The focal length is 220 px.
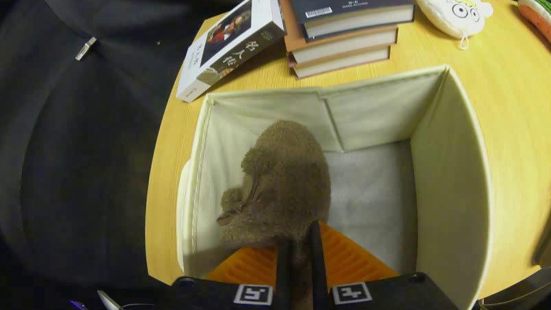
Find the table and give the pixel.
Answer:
(515,80)

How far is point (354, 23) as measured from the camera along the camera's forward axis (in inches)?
9.53

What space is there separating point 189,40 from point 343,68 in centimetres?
64.9

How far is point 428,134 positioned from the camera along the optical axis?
0.601 feet

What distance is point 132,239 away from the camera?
25.04 inches

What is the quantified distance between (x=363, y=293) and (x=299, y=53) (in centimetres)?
32.7

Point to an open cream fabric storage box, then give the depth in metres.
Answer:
[450,183], 0.136 metres

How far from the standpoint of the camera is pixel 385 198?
0.25 meters

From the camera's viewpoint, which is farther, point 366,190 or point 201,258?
point 366,190

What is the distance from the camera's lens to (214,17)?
576 millimetres

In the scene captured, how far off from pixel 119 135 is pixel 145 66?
316 mm

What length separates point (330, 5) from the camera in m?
0.24

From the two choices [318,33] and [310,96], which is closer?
[310,96]

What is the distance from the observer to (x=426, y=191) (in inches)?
7.74

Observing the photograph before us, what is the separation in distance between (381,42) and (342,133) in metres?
0.19

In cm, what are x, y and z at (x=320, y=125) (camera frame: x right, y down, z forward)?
(4.3, -3.3, 21.3)

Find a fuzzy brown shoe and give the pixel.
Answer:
(282, 183)

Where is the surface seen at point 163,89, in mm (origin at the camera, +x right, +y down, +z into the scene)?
(-451, -279, 778)

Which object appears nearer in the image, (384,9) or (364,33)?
(384,9)

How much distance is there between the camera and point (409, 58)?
298mm

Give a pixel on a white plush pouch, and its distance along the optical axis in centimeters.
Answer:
(450,5), 20.5 centimeters
